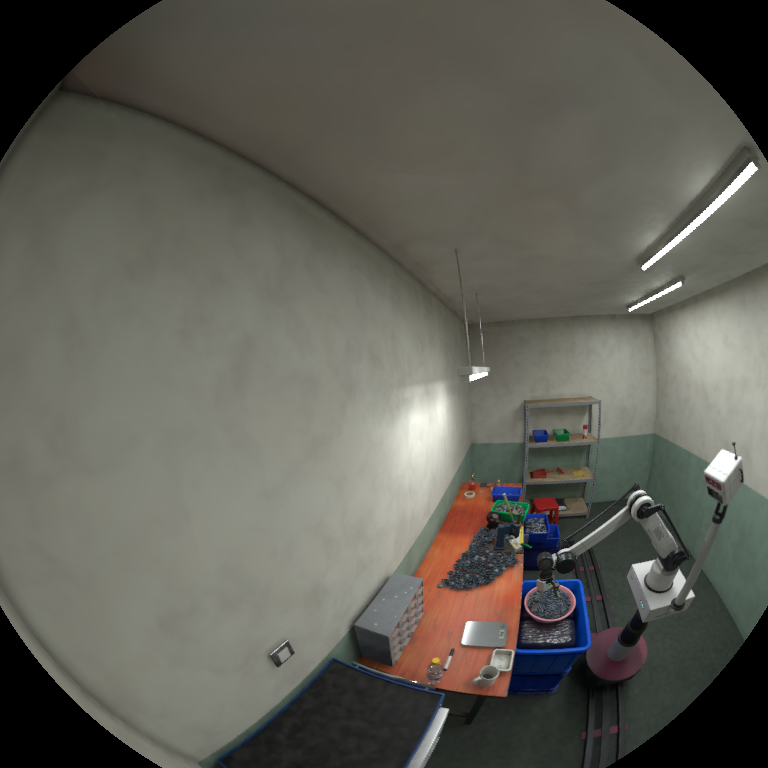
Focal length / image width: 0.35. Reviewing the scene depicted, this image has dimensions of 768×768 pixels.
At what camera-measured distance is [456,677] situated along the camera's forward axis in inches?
24.15

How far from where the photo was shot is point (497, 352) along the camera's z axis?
3.432 metres

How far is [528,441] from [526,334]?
1.426 m

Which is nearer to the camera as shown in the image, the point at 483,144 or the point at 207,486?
the point at 207,486

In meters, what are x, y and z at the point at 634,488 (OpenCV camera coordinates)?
(1.077, 0.449, 0.724)

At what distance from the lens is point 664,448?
6.755 feet

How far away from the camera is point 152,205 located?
305 millimetres

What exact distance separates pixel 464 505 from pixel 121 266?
9.127ft

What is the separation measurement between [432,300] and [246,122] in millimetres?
1879

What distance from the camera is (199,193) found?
400 millimetres

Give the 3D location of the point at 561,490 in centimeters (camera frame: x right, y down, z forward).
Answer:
(256.9, 154.2, 306.3)

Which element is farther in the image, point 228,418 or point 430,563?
point 430,563

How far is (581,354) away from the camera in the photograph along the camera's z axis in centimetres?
289.8

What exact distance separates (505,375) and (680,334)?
2.530m

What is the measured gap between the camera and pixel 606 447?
9.036 feet

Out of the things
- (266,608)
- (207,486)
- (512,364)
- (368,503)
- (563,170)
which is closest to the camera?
(207,486)

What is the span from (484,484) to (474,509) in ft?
1.946

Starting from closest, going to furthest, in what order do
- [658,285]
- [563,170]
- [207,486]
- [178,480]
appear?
[178,480], [207,486], [563,170], [658,285]

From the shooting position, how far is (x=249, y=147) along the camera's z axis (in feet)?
1.483

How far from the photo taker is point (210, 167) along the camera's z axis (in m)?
0.404

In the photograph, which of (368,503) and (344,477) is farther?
(368,503)

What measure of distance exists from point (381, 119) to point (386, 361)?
3.223ft

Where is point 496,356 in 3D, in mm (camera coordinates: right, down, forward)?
(1547, -378, 3442)
